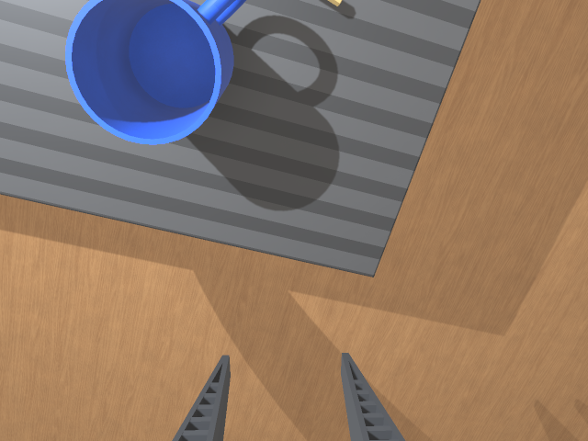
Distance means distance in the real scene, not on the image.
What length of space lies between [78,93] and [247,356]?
1.429 meters

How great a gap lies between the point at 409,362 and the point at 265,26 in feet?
4.908

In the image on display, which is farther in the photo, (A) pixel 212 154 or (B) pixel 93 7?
(A) pixel 212 154

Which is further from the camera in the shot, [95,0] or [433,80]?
[433,80]

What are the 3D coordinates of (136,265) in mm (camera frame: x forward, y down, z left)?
(1409, 139, 480)

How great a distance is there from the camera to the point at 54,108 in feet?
1.115

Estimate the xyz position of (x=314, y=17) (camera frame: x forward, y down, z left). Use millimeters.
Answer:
(327, -143, -15)

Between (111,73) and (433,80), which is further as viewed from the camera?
(433,80)

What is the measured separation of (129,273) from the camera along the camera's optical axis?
1.417 metres

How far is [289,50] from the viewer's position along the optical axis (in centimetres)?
33.5

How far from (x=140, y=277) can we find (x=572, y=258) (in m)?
1.378

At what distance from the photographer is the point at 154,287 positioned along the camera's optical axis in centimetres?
144.1

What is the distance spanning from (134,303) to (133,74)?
1.249 m

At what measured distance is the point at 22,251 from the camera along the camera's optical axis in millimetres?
1368

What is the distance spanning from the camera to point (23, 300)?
1.431 metres

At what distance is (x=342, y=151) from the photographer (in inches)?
14.39

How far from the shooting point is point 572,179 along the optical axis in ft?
4.562
